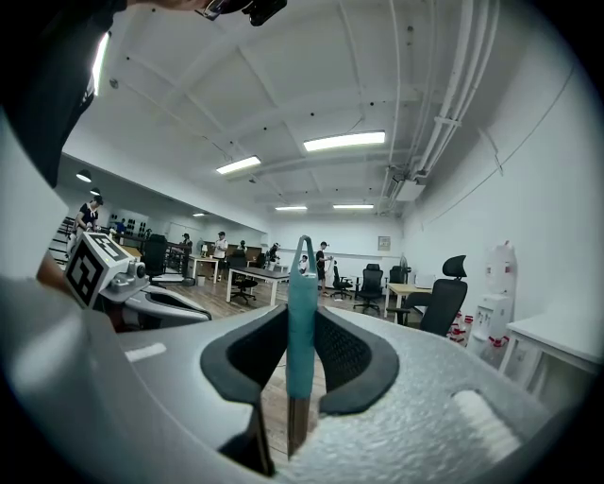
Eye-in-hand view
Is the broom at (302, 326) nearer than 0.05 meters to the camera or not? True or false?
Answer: False
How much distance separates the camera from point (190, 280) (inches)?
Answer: Roughly 122.1 inches.
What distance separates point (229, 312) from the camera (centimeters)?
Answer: Roughly 219.1 centimeters from the viewpoint.
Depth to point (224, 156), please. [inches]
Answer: Somewhere near 124.5 inches.
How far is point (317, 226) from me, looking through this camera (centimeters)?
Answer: 579.5 centimeters from the camera.
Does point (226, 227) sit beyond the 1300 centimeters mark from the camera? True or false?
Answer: False
